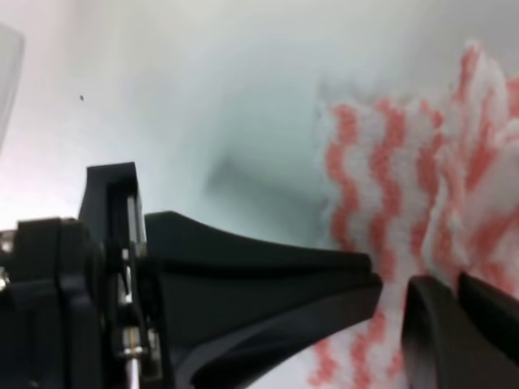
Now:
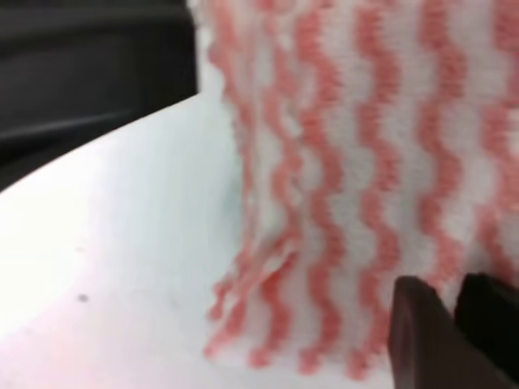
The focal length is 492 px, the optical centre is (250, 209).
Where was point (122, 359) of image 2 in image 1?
out of view
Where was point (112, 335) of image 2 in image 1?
out of view
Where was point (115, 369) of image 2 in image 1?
out of view
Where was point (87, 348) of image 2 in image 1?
out of view
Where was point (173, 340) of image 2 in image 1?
out of view
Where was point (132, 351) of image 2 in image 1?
out of view
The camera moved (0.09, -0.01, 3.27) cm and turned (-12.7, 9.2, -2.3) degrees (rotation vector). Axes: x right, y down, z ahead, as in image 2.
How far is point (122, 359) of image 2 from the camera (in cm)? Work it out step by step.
Match in image 1: out of view, so can't triangulate
Estimated depth ≈ 20.4 cm
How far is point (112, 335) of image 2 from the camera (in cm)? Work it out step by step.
Match in image 1: out of view, so can't triangulate
Estimated depth ≈ 20.2 cm
